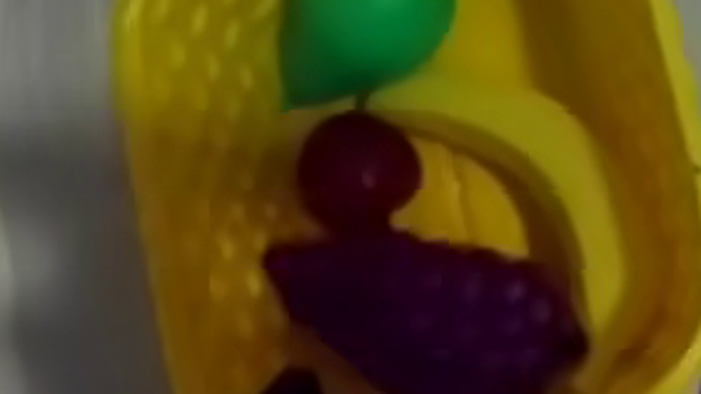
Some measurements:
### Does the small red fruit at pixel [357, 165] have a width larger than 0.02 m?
yes

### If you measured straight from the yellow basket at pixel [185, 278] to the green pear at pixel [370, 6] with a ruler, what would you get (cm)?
approximately 12.8 cm

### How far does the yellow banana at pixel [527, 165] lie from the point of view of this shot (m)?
approximately 0.383 m

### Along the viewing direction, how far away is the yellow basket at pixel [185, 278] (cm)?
approximately 32.3 cm

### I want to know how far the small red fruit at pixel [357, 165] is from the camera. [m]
approximately 0.377 m

